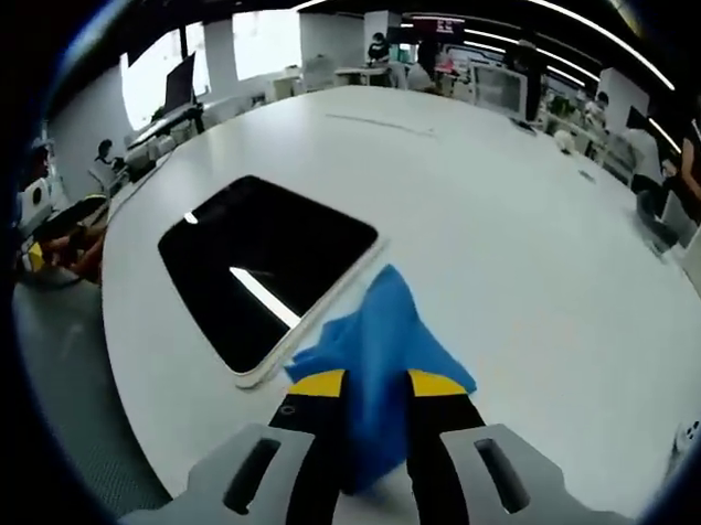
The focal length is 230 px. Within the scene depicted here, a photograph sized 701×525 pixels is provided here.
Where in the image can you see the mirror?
(263, 268)

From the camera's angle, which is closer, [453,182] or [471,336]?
[471,336]

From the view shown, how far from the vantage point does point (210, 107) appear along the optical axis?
156.7 cm

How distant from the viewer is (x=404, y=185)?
25.3cm

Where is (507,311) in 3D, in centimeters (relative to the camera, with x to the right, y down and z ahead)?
(11.7, 3.6, 14.3)

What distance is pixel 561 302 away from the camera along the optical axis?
140 mm

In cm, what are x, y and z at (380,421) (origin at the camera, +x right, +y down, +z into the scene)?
(1.3, 7.3, 8.8)

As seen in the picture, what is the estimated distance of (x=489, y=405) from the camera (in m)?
0.10

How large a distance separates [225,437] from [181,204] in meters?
0.32

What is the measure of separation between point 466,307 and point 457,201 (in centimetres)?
13.4

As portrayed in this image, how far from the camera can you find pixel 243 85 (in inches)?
135.62

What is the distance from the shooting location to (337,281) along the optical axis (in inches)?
6.43

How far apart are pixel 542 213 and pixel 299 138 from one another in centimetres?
41.5

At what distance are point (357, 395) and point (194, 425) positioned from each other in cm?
11.9

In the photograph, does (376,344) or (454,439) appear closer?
(454,439)

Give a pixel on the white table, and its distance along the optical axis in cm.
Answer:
[494,220], 21.1 cm

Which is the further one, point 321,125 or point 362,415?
point 321,125

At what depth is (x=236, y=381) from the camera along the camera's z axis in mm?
124

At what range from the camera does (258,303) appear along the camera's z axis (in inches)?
6.09
